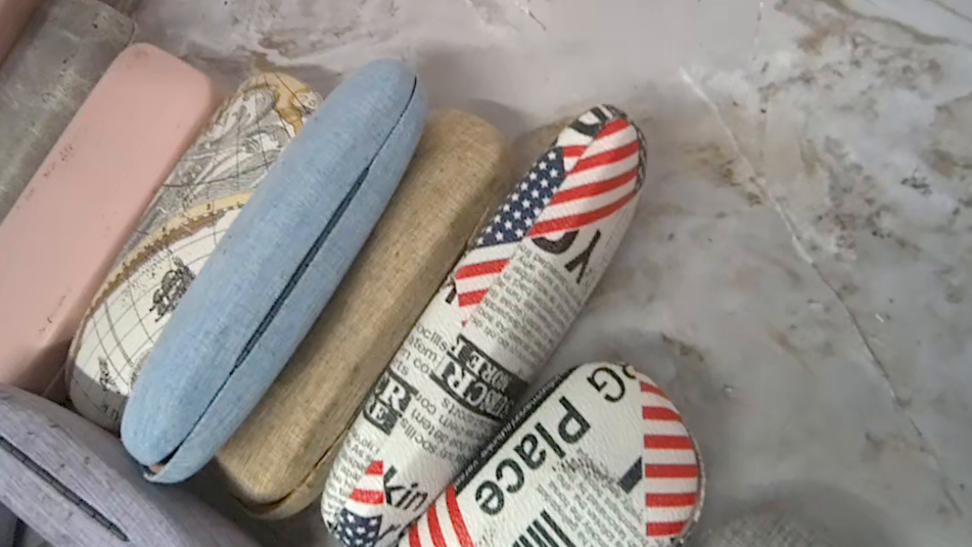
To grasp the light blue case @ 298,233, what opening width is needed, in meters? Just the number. 0.040
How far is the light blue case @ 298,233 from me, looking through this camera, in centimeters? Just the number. 23.0
